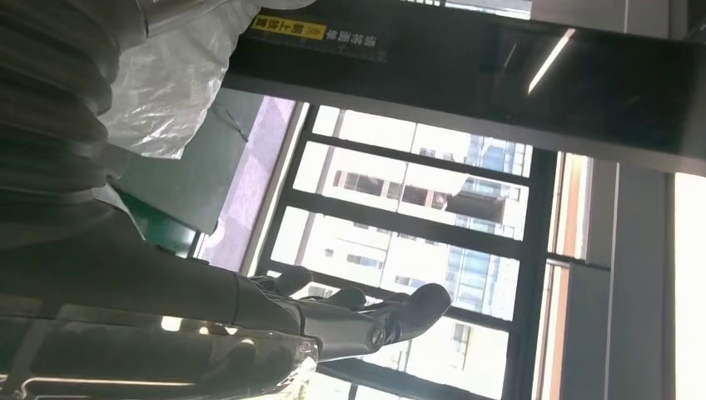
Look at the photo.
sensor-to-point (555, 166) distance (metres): 2.44
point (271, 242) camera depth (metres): 2.61
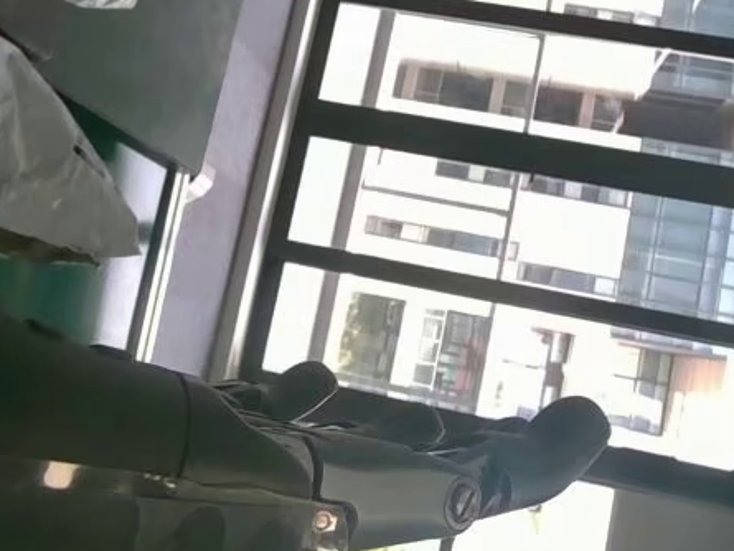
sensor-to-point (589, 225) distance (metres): 2.40
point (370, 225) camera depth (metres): 2.64
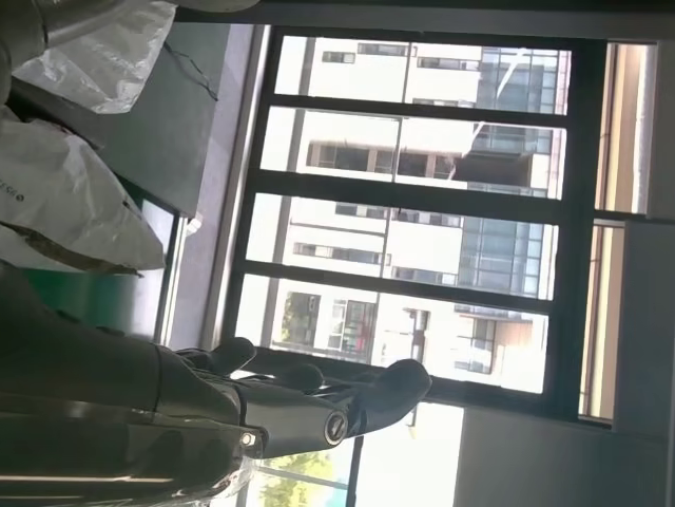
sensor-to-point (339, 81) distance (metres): 2.78
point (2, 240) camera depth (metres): 0.37
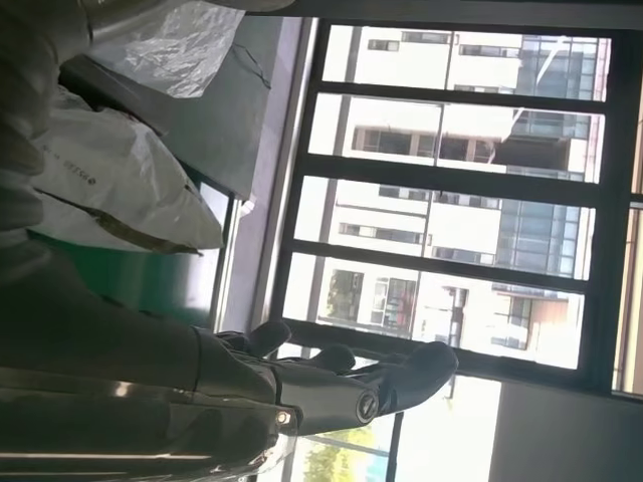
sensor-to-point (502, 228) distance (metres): 2.33
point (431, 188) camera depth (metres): 2.51
